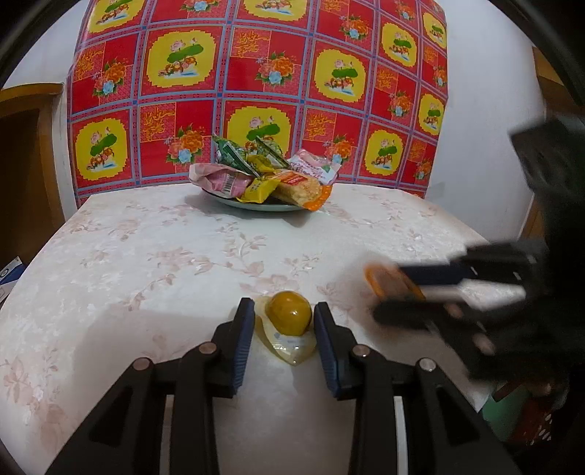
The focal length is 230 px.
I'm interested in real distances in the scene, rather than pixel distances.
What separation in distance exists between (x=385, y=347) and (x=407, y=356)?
1.7cm

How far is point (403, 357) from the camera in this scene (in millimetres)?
109

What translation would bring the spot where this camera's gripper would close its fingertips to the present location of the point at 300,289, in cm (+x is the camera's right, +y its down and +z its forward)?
(1.3, -0.6, 2.4)

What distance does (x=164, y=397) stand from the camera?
0.061 m

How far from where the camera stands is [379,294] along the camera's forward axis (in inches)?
5.23

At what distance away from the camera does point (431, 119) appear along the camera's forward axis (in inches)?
16.67

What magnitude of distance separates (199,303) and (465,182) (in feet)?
3.062

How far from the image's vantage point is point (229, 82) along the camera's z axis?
0.290 m

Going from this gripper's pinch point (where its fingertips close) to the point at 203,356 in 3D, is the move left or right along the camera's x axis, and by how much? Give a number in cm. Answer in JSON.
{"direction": "left", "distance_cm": 2.9}

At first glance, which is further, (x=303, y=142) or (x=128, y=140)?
(x=303, y=142)

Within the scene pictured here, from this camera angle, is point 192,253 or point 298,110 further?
point 298,110

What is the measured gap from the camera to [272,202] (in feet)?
0.794

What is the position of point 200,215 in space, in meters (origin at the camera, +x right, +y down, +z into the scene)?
(-0.093, -0.039, 0.240)

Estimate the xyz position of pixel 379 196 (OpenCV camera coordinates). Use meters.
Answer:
(0.178, -0.097, 0.379)

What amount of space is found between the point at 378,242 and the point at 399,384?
0.191 metres

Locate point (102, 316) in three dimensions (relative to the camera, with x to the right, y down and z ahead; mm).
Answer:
(-117, 43, 104)

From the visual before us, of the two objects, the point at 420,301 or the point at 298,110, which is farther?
the point at 298,110

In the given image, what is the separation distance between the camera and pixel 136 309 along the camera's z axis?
4.60 inches

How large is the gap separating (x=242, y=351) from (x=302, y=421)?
4.3 cm

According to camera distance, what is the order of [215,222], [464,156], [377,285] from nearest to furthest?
[377,285] < [215,222] < [464,156]

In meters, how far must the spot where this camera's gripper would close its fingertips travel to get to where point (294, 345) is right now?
0.027

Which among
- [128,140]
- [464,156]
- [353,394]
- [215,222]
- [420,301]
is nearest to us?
[353,394]

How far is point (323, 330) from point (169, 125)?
381 mm

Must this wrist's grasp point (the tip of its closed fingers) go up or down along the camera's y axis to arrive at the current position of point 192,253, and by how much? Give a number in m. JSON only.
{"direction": "up", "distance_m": 0.031}

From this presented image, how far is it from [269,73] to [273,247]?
318 millimetres

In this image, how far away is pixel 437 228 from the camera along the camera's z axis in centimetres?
28.5

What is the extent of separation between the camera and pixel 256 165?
25.3cm
